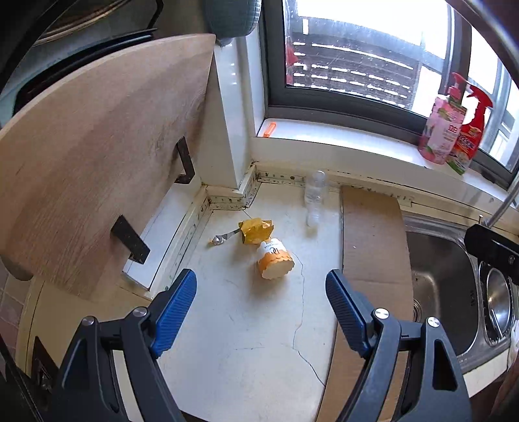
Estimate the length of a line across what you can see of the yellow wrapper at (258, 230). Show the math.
Real size ≈ 5.9 cm
Opposite edges: (242, 234), (273, 227)
Apparent size = √((273 - 242)² + (234 - 227)²) = 32 px
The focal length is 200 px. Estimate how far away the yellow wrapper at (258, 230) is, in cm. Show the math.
Depth = focal length · real size / apparent size = 200 · 5.9 / 32 = 36.9 cm
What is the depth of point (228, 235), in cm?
40.7
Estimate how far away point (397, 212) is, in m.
0.408
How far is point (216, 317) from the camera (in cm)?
31.2
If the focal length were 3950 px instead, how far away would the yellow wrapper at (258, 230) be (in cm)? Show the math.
Depth = focal length · real size / apparent size = 3950 · 5.9 / 32 = 728.3 cm
